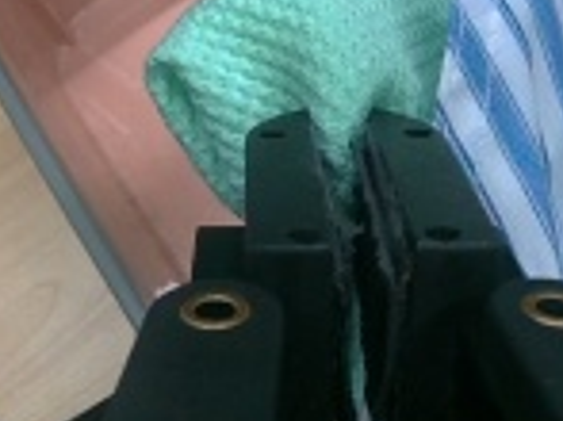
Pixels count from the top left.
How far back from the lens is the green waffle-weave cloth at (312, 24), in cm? 9.2 cm
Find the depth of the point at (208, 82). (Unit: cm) 9.4 cm
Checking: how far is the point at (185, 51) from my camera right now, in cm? 9.5 cm
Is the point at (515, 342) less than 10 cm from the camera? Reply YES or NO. YES
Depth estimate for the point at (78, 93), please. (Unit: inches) 12.0 in
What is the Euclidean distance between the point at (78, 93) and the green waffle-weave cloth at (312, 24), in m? 0.228 m
